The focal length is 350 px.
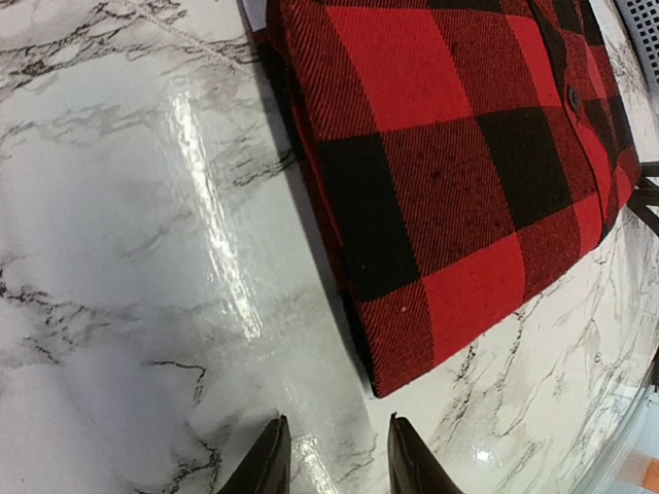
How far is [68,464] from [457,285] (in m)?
0.129

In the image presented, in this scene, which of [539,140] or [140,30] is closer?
[140,30]

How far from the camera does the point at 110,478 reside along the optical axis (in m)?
0.073

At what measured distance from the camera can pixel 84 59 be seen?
0.225 ft

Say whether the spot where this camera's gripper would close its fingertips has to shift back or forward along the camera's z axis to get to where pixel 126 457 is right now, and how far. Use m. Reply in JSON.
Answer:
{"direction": "back", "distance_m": 0.017}

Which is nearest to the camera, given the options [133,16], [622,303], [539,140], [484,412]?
[133,16]

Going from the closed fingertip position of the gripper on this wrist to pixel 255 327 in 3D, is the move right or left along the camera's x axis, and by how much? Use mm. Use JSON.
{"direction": "left", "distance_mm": 23}

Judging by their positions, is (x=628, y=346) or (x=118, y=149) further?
(x=628, y=346)

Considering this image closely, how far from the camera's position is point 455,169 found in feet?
0.312

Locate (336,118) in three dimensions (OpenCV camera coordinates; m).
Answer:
(0.000, -0.033, 0.081)

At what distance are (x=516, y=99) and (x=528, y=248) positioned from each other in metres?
0.054

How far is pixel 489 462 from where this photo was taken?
0.142 metres

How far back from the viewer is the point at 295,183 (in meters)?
0.097

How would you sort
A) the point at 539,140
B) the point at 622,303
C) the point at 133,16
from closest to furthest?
the point at 133,16
the point at 539,140
the point at 622,303

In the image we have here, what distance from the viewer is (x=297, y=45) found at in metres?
0.075

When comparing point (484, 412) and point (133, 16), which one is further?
point (484, 412)

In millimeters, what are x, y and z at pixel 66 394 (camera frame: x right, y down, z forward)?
(-73, 38, 69)

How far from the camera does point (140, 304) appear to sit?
3.13 inches

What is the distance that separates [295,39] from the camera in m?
0.075

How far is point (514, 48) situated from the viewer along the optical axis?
0.341 feet

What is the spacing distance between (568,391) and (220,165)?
227mm

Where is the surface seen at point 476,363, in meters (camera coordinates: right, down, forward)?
(0.058, 0.045, 0.131)

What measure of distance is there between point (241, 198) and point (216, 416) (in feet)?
0.203

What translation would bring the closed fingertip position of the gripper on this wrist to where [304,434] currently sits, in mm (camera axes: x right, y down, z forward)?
(-11, 4, 7)

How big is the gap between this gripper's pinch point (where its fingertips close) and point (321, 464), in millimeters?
21

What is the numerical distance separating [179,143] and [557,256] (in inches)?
5.31

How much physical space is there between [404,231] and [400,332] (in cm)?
2.8
